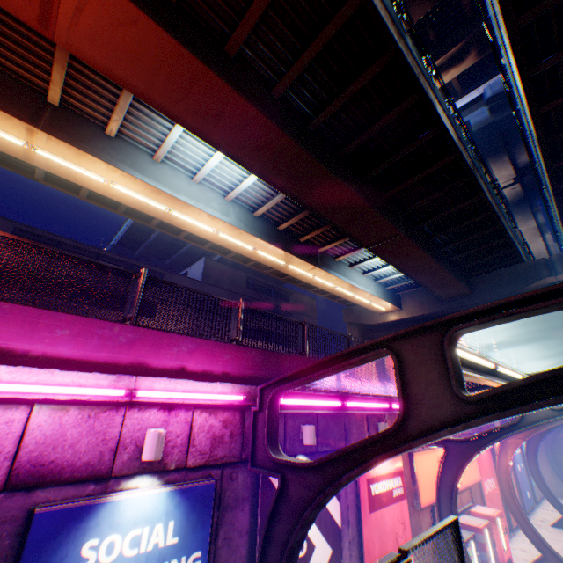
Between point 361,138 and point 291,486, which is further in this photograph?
point 361,138

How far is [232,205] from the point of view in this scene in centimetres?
1413

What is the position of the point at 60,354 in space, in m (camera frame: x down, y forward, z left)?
(1.10, 4.27, 3.36)

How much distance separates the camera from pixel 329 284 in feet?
65.1

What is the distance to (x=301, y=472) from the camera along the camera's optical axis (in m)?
4.38

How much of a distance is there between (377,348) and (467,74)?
29.1 meters

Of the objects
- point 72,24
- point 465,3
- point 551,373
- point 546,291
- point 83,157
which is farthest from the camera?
point 465,3

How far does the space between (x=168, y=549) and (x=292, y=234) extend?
14500mm

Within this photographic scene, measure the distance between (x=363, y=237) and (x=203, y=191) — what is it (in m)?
8.17

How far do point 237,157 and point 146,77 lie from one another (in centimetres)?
332

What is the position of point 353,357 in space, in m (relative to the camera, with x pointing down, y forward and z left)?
(1.16, 4.31, -1.10)

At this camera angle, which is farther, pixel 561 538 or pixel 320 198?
pixel 561 538

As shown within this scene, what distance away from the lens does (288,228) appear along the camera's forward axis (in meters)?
16.6

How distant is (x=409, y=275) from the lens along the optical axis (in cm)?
1847

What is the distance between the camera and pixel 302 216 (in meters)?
15.0

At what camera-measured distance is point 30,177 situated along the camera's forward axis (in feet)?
43.3

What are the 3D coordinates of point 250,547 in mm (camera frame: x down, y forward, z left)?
(5103, 5398, 599)

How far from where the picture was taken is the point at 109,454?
4.30m

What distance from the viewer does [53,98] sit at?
9.45 m

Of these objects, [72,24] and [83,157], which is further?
[83,157]

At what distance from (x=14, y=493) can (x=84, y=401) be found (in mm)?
1182

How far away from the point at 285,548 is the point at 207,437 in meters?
2.14

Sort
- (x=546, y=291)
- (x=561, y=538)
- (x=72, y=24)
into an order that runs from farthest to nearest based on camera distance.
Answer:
(x=561, y=538)
(x=72, y=24)
(x=546, y=291)
